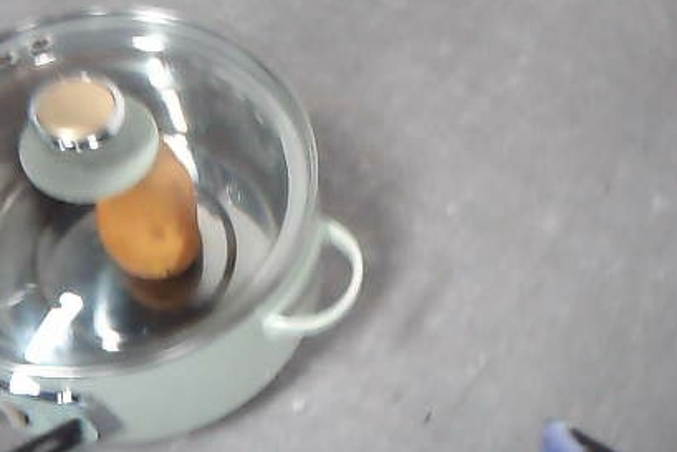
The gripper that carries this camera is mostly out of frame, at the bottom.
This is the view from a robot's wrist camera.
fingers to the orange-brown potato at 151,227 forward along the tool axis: 31 centimetres
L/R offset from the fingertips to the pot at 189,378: left: 7 centimetres
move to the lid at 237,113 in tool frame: left: 5 centimetres, up: 1 centimetre and forward: 37 centimetres
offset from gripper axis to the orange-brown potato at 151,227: left: 10 centimetres, down: 5 centimetres
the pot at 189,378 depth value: 39 centimetres
